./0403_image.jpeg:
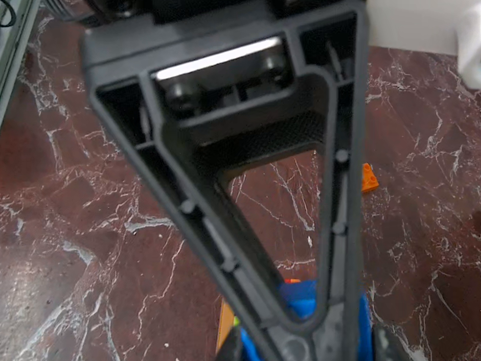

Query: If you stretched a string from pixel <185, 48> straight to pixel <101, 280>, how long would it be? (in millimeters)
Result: 305
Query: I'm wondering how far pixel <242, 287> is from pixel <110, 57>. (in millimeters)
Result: 55
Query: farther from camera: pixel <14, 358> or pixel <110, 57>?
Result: pixel <14, 358>
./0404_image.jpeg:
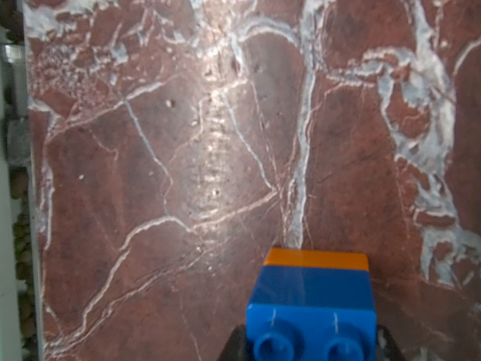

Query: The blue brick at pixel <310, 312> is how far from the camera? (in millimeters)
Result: 85
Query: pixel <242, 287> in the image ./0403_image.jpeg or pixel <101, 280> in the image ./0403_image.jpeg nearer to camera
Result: pixel <242, 287> in the image ./0403_image.jpeg
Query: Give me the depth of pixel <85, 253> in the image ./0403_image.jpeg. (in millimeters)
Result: 352
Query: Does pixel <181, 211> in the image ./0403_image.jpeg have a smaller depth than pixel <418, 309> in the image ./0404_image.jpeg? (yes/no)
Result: Yes.
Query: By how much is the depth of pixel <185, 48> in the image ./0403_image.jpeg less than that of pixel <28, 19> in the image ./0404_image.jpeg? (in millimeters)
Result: 47
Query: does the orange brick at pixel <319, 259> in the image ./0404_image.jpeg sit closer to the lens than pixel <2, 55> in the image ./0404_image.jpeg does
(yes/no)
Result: Yes.
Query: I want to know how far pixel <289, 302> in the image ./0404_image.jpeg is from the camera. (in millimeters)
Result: 88
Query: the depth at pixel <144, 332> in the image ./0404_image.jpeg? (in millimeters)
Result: 140
